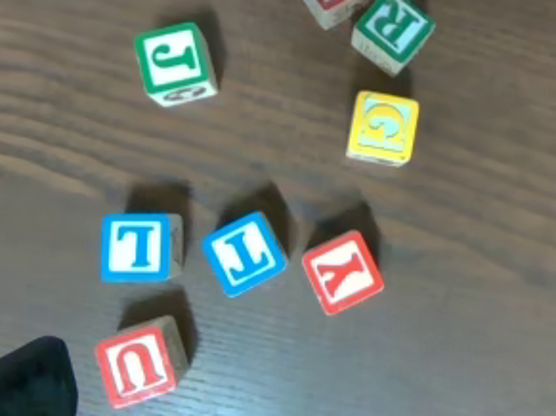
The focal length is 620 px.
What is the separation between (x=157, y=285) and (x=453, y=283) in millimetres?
149

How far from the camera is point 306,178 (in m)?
0.320

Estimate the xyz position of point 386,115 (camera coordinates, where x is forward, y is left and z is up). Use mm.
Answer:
(288, -52, 44)

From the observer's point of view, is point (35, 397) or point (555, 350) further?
point (555, 350)

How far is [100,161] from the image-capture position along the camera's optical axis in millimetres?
327

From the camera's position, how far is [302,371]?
1.046 ft

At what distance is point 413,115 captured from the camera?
287 mm

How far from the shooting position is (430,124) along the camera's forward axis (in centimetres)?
31.6

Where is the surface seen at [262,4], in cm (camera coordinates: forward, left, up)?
(32.3, 0.8, 10.7)

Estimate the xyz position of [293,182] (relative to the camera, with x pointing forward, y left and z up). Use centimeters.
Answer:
(32.1, -0.9, 1.4)

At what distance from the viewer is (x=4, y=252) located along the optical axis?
329 mm

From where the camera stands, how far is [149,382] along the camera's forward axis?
29.4cm

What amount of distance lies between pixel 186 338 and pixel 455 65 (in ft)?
0.644

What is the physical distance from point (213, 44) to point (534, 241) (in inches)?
7.73

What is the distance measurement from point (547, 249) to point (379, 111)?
117 mm

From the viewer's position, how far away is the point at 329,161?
320 mm

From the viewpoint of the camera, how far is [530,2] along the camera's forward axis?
313mm

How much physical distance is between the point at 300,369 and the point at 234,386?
3.4 centimetres

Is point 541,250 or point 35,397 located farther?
point 541,250

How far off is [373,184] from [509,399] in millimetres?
130
